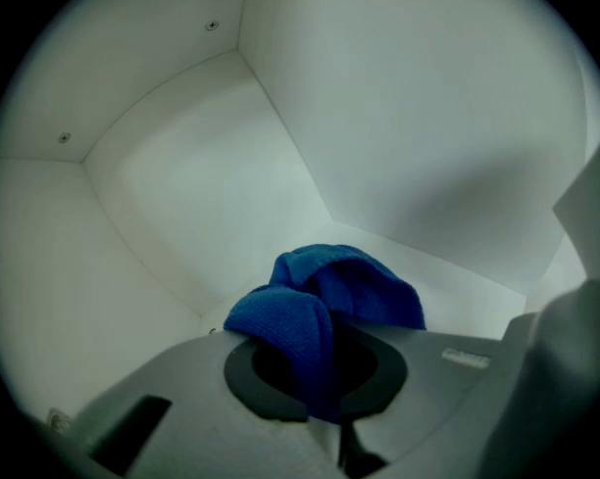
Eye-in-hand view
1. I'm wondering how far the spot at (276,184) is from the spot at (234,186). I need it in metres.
0.056 metres.
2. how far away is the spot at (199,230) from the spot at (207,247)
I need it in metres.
0.025 metres.
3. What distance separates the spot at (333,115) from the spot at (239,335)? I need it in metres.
0.176 metres.
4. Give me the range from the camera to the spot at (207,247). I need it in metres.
0.185 metres.
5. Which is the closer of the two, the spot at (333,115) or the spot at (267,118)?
The spot at (333,115).
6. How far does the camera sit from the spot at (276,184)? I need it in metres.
0.197 metres.
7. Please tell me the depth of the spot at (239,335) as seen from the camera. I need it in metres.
0.070 metres.
